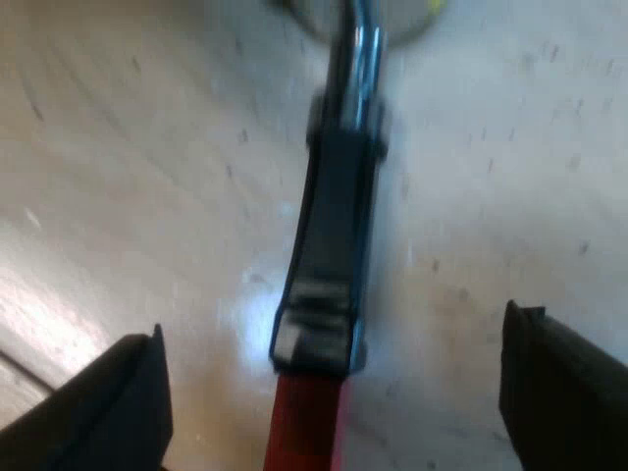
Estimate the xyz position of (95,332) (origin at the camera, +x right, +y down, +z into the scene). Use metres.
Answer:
(-0.073, 0.028, 0.195)

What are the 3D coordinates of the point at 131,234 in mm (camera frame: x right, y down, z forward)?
(-63, -4, 198)

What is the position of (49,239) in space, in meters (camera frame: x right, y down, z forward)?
(-0.089, -0.002, 0.197)

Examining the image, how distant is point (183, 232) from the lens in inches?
7.83

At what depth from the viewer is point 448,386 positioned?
197mm

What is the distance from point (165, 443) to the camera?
0.110 meters

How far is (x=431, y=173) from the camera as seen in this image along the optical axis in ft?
0.668

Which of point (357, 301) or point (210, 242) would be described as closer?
point (357, 301)

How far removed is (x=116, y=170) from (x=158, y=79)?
3.4cm

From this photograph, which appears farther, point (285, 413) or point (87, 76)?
point (87, 76)

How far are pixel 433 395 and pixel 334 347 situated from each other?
47mm

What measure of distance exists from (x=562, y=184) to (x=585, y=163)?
0.036ft

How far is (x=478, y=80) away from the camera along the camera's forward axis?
0.677 feet

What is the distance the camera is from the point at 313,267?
17.6 centimetres

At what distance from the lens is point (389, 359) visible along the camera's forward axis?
198mm

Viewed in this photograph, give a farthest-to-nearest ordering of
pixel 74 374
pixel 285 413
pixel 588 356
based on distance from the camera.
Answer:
1. pixel 74 374
2. pixel 285 413
3. pixel 588 356

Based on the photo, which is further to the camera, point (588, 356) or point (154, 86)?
point (154, 86)

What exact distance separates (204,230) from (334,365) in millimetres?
65

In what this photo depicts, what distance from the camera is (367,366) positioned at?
197mm

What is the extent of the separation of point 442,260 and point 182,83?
0.347 ft

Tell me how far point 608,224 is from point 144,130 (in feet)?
0.522

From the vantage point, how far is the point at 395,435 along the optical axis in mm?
195

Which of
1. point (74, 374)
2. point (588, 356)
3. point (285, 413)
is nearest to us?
point (588, 356)
